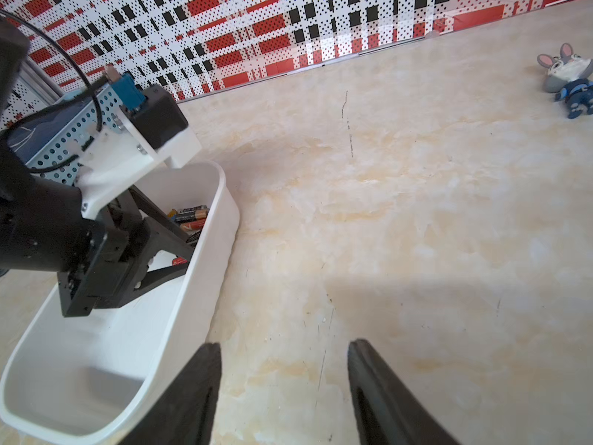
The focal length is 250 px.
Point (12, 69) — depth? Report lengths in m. That's 0.107 m.
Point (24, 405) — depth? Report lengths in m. That's 0.187 m.
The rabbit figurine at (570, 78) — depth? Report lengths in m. That's 0.269 m.
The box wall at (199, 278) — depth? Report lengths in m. That's 0.217 m.
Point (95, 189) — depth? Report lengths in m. That's 0.167 m.
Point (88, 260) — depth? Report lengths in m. That's 0.159 m.
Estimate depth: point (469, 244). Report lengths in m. Close to 0.224 m.
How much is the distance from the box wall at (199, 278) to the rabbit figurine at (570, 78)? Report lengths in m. About 0.410 m, straight-line.
